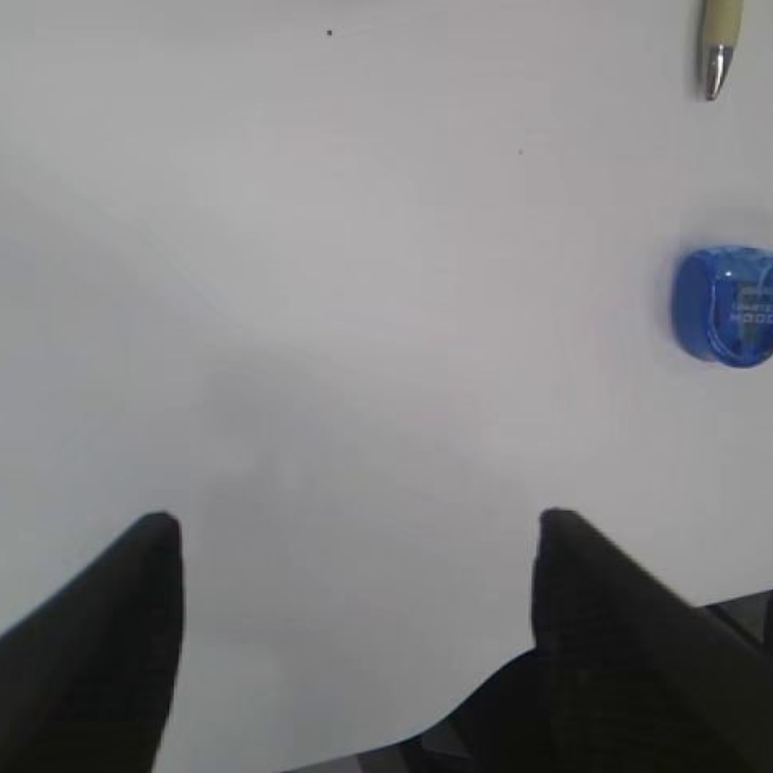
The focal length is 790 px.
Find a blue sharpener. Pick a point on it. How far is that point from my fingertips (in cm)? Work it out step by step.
Where the fingertips would meet: at (360, 568), depth ≈ 12.0 cm
Blue sharpener: at (736, 305), depth ≈ 26.0 cm
Ahead = object depth − fingertip depth = 26.0 − 12.0 = 14.0 cm
Right of the fingertips ≈ 12.5 cm
Down from the fingertips ≈ -5.0 cm
Straight-line distance = √(ahead² + right² + down²) = √(14.0² + 12.5² + (-5.0)²) = 19.4 cm
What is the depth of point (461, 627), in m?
0.28
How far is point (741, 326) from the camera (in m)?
0.26
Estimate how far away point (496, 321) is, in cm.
26.4
